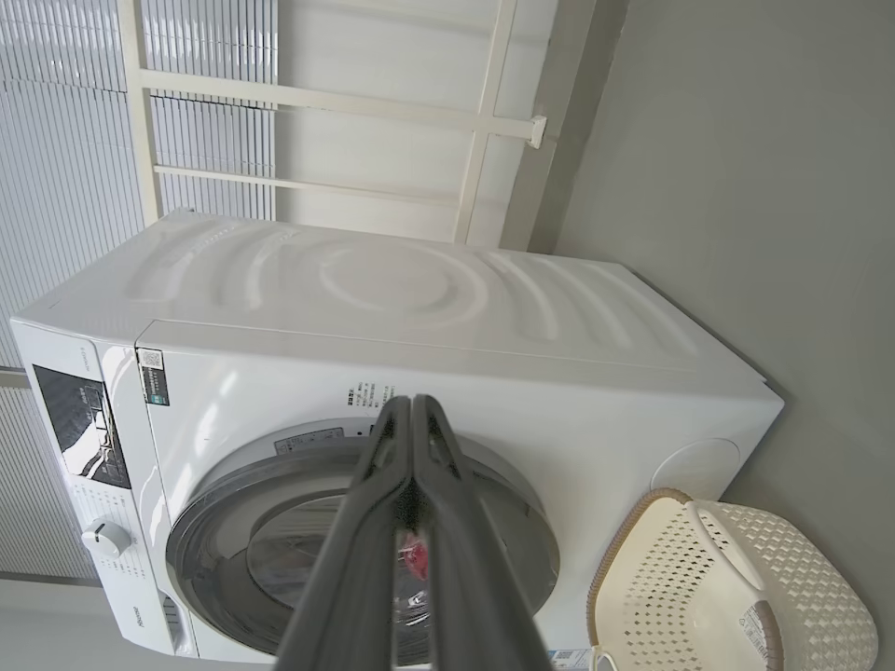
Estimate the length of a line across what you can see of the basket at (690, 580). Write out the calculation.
Real span ≈ 26.7 cm
Opposite edges: (594, 580), (844, 580)
Apparent span = 844 - 594 = 250 px
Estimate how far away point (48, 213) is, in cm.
122.5
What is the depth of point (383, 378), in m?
0.444
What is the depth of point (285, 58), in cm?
110.6
